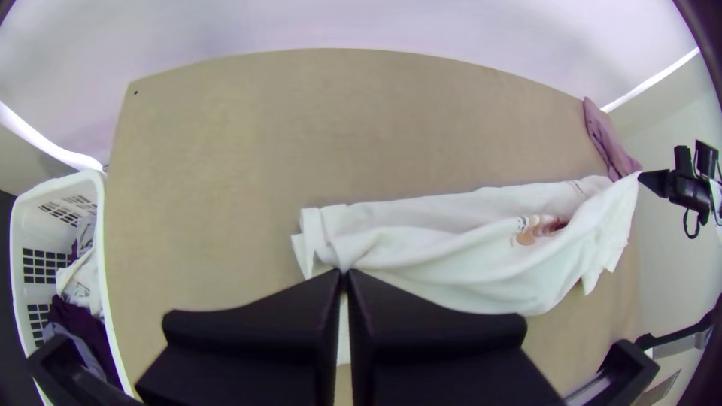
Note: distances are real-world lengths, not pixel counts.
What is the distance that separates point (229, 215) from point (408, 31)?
403 mm

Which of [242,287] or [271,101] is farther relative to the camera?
[271,101]

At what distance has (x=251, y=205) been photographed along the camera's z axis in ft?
0.853

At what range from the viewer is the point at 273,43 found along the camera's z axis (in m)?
0.351

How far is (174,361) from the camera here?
0.118 feet

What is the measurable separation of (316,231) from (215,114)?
7.59 inches

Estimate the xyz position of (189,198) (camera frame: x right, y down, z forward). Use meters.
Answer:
(-0.170, -0.011, 0.251)

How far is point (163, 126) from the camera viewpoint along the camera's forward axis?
26.1 cm

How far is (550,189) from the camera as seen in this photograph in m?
0.291

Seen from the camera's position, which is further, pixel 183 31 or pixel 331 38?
pixel 331 38

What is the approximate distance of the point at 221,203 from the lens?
256 mm

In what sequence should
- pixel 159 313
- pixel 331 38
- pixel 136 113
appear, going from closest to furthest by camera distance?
pixel 159 313, pixel 136 113, pixel 331 38

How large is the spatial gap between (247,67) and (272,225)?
0.705ft

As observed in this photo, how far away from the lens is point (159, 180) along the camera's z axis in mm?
249

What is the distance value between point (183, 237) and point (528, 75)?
675 millimetres

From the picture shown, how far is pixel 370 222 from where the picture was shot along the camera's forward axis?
0.239 m

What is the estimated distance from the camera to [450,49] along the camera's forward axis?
39.7 cm

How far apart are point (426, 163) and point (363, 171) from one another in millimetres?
80

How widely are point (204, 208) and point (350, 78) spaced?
0.238 meters

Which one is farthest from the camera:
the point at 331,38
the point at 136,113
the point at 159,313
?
the point at 331,38

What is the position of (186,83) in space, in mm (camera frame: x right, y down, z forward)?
(-212, -170, 276)

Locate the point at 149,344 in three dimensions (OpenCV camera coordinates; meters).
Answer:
(-0.227, 0.161, 0.209)

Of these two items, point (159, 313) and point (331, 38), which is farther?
point (331, 38)
